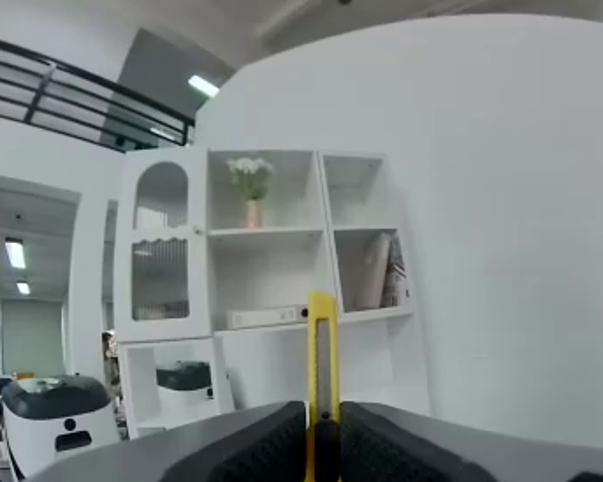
> Tell me if the point at [134, 261] is farther away than the yellow utility knife at [320, 391].
A: No
B: Yes
B
> What distance is the point at [190, 37] from the camera at?
A: 10.0 ft
B: 21.6 ft
A
> Checking: how far is the point at [377, 321] from my camera right now?
A: 3.8 ft
B: 1.9 ft
A
